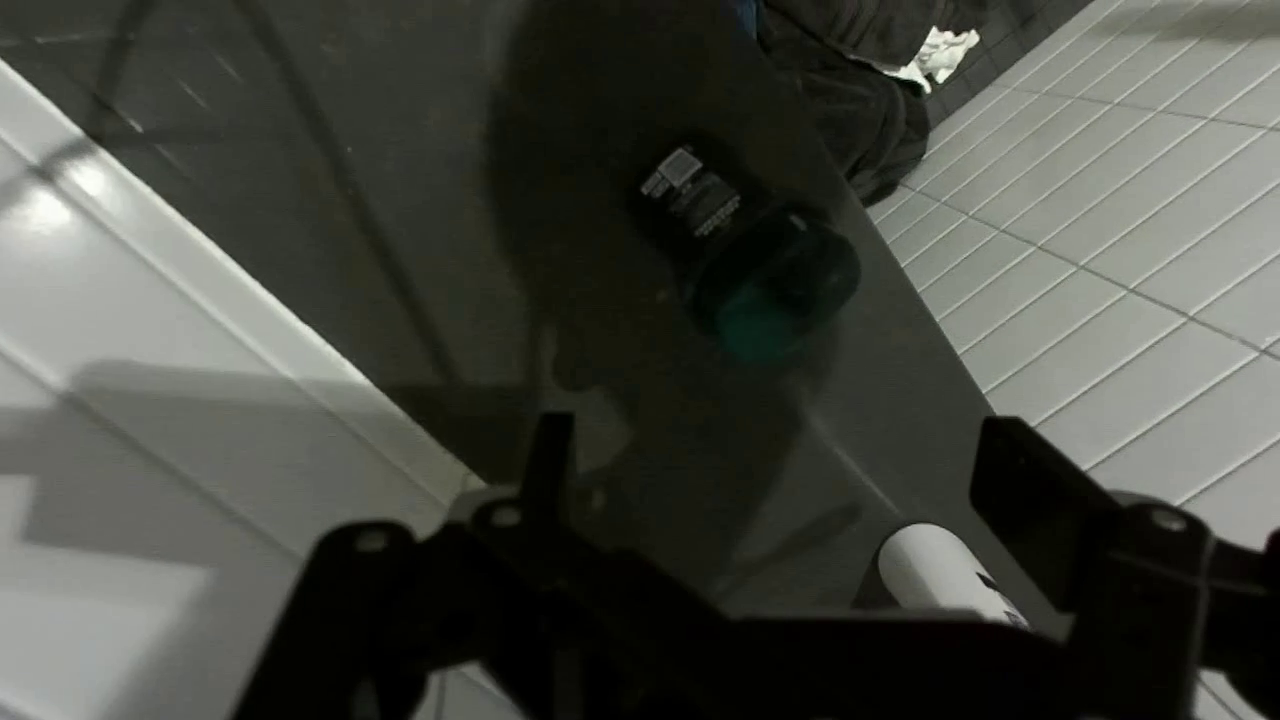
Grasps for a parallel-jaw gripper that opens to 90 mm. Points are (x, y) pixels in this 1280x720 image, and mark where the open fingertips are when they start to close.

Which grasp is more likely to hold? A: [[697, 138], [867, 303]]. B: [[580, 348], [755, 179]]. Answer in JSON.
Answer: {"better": "A", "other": "slips"}

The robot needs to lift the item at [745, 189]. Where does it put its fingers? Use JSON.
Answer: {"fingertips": [[663, 345], [847, 181]]}

